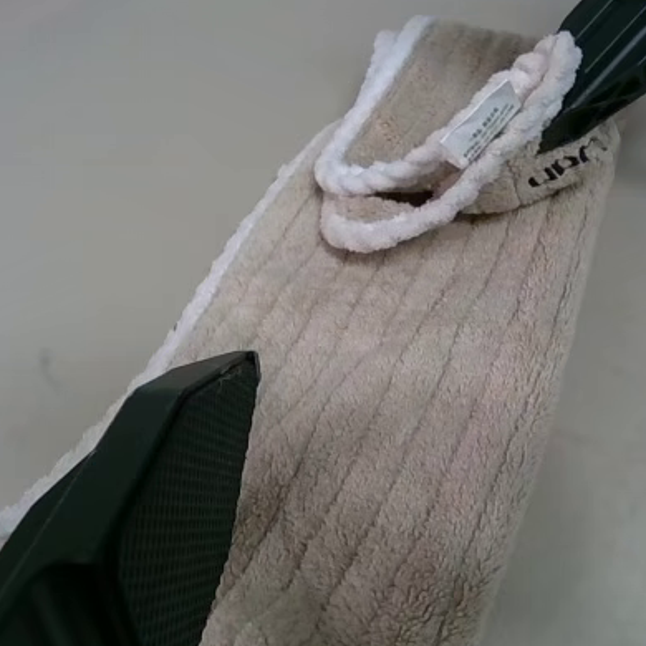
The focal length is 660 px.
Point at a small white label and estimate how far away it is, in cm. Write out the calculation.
Position in the image: (472, 133)
Edges: (447, 159), (513, 92)
Size in pixels = √((513 − 447)² + (159 − 92)²) = 94 px
Real size ≈ 2.9 cm
Distance = focal length × real size ÷ size in pixels = 660 × 2.9 ÷ 94 = 20.4 cm
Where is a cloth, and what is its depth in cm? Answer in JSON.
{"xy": [413, 356], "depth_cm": 18.6}
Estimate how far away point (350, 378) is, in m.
0.18
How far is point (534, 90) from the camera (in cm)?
19.6
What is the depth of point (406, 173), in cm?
20.8
